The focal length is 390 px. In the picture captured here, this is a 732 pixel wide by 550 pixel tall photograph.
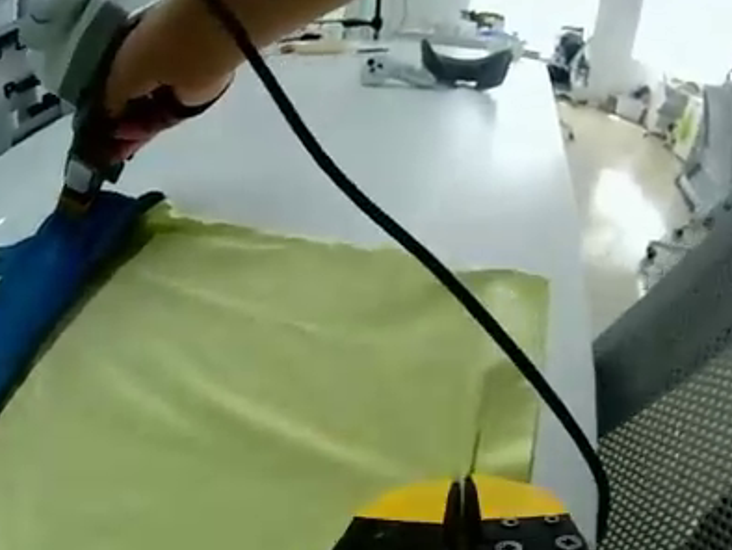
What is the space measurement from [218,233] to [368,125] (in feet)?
0.791

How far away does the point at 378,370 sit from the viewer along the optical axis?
0.150 meters

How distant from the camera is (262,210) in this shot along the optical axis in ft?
0.846

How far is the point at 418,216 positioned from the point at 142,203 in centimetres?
20.0

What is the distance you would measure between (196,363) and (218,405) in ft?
0.088

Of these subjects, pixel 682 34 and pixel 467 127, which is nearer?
pixel 467 127

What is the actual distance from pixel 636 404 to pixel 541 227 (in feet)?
0.449

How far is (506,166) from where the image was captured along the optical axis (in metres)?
0.329

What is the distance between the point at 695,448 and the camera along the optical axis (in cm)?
10.1

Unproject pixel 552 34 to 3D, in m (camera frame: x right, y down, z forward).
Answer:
(2.186, -3.178, 3.964)

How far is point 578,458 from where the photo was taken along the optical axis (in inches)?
4.52

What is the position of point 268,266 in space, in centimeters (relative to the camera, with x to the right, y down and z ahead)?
(-5.3, -0.5, 20.8)

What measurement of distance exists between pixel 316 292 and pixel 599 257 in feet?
6.116

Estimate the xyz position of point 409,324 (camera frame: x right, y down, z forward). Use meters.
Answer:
(0.019, 0.021, 0.168)

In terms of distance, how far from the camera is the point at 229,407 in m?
0.140

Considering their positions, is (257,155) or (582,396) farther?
(257,155)

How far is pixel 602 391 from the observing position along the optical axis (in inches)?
6.23

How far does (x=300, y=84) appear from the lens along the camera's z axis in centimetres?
63.0

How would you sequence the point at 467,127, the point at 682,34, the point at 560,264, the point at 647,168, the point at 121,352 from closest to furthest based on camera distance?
1. the point at 121,352
2. the point at 560,264
3. the point at 467,127
4. the point at 647,168
5. the point at 682,34

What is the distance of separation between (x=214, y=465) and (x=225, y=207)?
0.188 meters

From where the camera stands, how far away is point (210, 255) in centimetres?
22.0

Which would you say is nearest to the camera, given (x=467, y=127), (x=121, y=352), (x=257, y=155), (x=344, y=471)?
(x=344, y=471)
